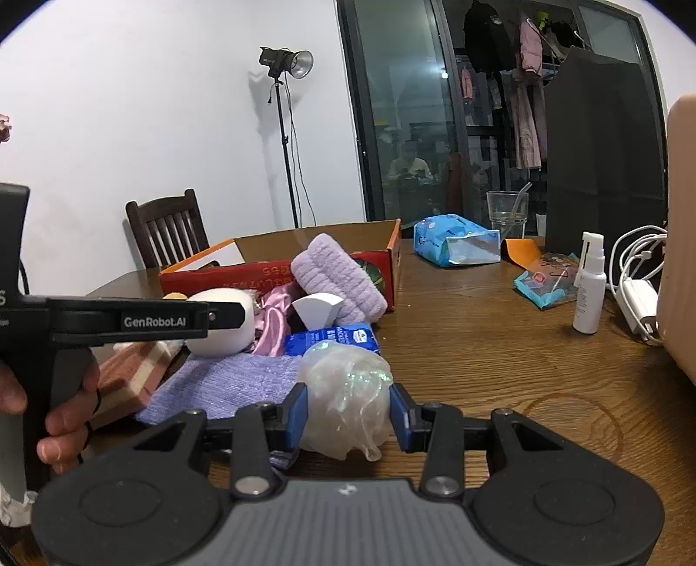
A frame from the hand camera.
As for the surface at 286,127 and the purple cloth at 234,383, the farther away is the surface at 286,127.
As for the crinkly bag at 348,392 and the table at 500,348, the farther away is the table.
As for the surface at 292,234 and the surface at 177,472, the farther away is the surface at 292,234.
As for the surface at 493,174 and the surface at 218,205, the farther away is the surface at 493,174.
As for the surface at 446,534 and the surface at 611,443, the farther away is the surface at 611,443.
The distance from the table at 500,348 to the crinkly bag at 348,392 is 0.187 metres.
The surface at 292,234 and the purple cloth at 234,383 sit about 0.420 metres from each other.
